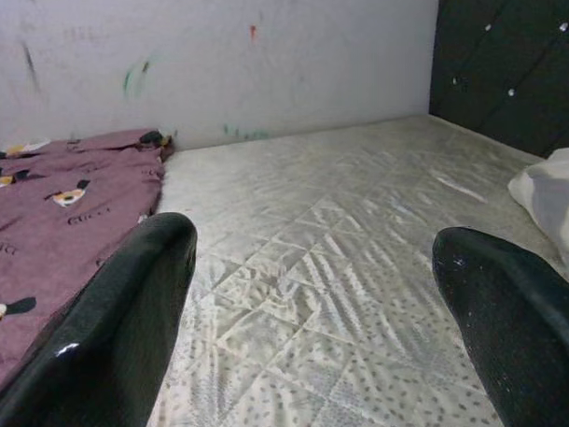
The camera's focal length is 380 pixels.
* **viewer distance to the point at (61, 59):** 121 cm
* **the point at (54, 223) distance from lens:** 92 cm
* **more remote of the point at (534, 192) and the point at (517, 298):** the point at (534, 192)
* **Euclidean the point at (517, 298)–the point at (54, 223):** 103 cm
